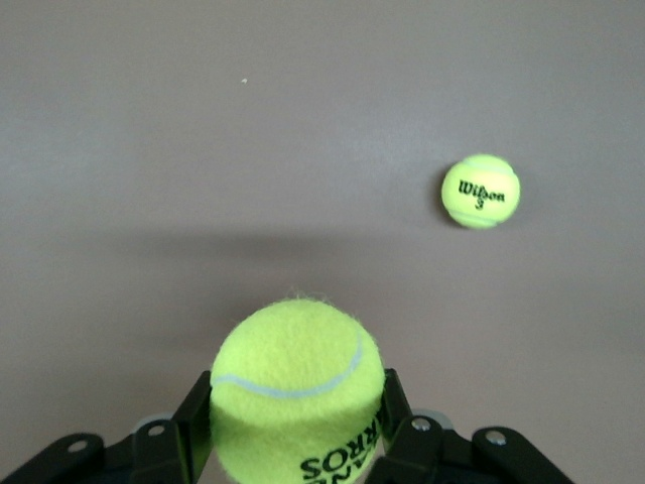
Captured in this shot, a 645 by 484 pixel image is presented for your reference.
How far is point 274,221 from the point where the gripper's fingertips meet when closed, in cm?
26.1

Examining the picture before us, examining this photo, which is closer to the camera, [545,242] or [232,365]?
[232,365]

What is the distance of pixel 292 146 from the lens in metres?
0.397

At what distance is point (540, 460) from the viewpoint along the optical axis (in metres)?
0.095

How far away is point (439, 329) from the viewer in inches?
16.36

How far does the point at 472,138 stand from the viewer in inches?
15.35

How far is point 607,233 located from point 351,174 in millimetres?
270

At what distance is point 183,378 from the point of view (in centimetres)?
43.2

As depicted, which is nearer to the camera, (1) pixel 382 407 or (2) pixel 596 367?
(1) pixel 382 407

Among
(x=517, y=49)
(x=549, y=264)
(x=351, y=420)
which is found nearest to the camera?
(x=351, y=420)

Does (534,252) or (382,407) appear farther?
(534,252)

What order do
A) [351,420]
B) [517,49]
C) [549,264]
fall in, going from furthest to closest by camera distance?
[549,264]
[517,49]
[351,420]

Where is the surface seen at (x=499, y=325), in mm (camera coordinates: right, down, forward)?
(186, 87, 413)

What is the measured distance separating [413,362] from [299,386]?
33.2cm

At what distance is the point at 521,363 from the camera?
0.417 m

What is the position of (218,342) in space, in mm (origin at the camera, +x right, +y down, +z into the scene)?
(-117, 108, 426)

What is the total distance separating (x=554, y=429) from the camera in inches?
16.73

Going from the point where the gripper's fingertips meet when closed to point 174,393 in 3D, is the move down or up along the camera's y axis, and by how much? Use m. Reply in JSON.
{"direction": "down", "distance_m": 0.109}

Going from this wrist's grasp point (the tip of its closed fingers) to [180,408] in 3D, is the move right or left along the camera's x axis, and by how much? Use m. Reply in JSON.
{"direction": "left", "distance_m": 0.035}

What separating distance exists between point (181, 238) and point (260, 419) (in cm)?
33.0

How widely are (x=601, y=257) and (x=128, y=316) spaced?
1.661ft

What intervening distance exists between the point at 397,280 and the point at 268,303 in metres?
0.139

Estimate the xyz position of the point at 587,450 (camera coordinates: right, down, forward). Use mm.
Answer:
(290, 228, 427)

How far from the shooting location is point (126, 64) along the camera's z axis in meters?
0.392

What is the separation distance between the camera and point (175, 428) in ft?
0.370

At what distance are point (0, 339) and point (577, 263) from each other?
63.4 centimetres

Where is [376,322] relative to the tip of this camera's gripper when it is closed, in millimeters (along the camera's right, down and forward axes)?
(66, 24, 253)
